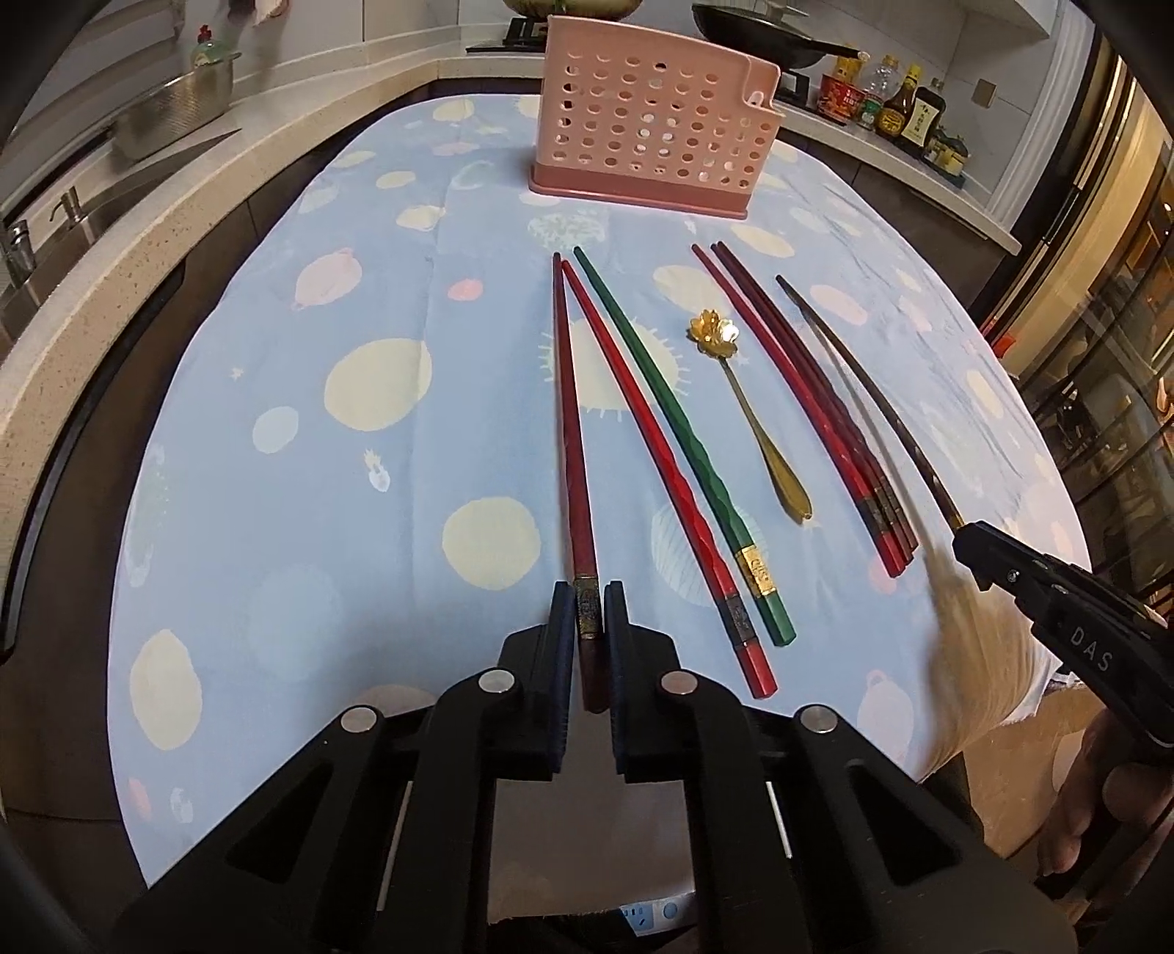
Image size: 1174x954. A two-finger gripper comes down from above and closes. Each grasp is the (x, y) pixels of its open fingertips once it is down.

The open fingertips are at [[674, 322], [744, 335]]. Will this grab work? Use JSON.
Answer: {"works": true}

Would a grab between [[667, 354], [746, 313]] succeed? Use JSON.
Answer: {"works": false, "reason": "slips"}

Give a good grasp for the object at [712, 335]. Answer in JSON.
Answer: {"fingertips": [[673, 329], [745, 336]]}

